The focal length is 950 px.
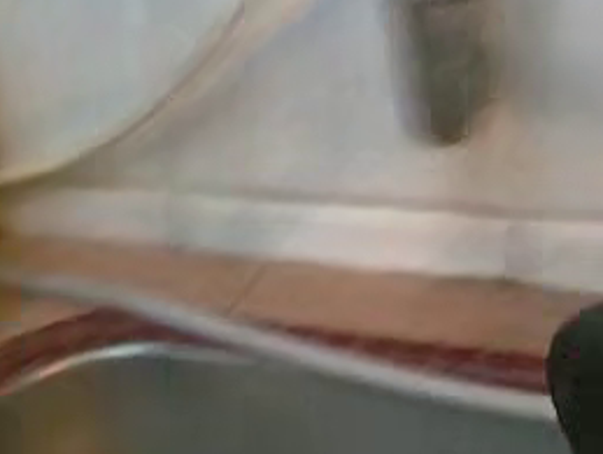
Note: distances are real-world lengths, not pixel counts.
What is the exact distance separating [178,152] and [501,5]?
0.186m

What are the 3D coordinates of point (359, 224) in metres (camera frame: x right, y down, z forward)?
(0.028, -0.001, 0.498)

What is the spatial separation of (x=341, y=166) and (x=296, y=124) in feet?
0.102

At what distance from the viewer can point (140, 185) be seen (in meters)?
0.533

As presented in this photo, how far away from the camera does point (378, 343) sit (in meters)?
0.446

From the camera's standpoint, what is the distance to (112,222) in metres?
0.551

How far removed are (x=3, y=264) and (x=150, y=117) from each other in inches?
4.94

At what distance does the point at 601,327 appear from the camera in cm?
9.7

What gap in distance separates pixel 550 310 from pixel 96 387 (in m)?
0.225

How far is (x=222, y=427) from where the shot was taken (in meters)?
0.471

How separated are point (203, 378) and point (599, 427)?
38.1 centimetres

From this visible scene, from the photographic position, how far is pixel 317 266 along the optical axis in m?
0.513

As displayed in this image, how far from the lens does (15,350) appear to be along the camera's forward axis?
461 mm

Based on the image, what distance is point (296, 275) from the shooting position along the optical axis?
505 millimetres

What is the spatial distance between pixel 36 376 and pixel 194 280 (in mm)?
103

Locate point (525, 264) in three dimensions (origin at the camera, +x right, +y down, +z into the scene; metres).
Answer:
(0.107, 0.019, 0.478)

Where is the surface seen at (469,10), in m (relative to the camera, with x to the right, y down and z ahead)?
(0.065, -0.086, 0.391)

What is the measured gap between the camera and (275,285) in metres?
0.500
